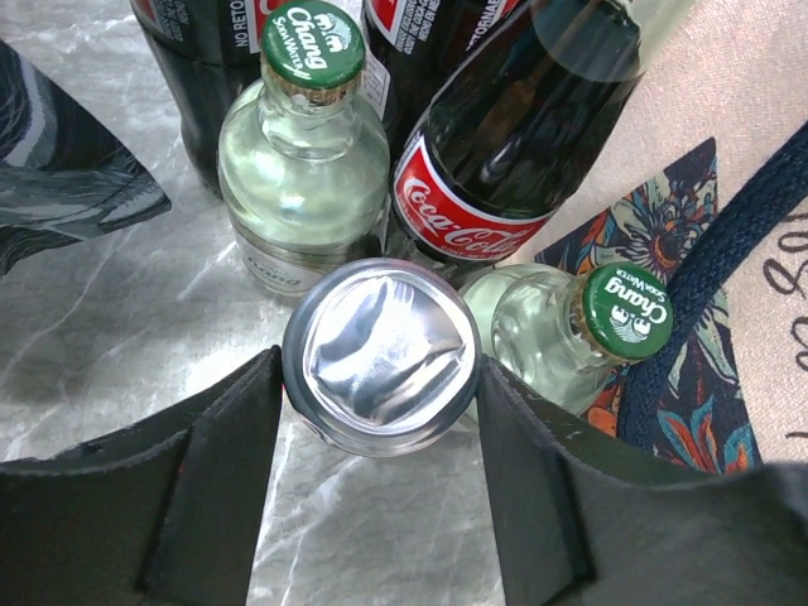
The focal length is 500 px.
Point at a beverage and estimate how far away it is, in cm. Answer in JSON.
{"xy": [304, 157], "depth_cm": 15.7}
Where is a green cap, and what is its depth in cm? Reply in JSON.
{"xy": [626, 308], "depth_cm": 12.8}
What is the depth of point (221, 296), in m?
0.272
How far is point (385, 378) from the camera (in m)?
0.128
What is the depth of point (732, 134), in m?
0.154
